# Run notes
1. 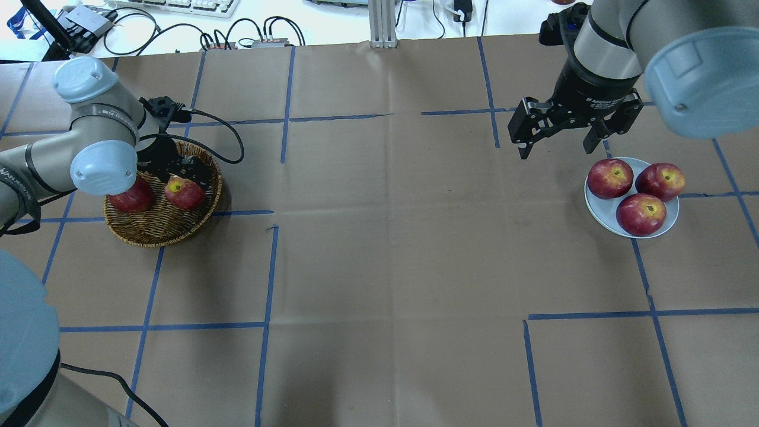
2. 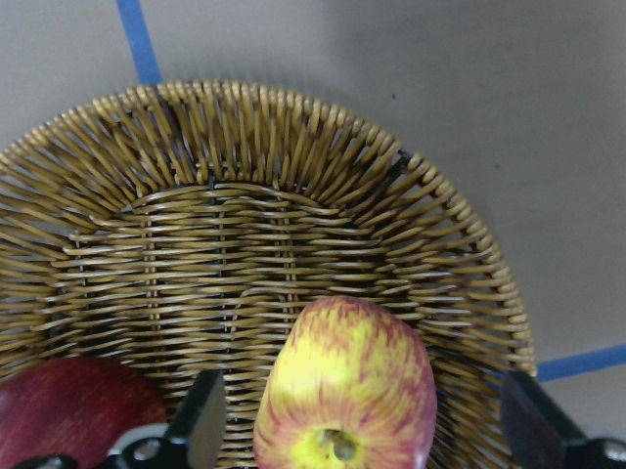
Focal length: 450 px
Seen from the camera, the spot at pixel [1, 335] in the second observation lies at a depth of 0.19 m.
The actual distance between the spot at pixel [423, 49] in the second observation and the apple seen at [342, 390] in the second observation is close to 0.15 m.
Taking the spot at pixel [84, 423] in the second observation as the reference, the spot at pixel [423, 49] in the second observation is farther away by 0.04 m.
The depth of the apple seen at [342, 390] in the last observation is 0.14 m.
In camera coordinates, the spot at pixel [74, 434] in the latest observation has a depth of 0.16 m.
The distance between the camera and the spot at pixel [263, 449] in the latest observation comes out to 0.15 m.
